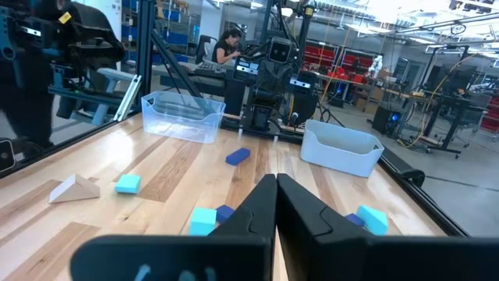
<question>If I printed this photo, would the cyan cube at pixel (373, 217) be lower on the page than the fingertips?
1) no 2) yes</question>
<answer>2)</answer>
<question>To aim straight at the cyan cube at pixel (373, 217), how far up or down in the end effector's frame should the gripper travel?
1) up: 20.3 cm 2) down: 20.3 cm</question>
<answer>2)</answer>
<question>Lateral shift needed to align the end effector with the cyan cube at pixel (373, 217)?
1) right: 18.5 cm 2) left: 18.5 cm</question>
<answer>1)</answer>
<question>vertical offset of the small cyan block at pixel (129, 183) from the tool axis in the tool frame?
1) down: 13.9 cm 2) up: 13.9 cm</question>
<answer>1)</answer>
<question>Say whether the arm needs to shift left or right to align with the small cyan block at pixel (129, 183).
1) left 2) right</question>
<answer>1)</answer>
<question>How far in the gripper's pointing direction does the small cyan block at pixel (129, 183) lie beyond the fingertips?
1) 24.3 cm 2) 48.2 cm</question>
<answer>1)</answer>
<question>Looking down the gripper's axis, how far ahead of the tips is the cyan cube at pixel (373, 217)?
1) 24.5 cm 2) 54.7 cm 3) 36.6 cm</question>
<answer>1)</answer>
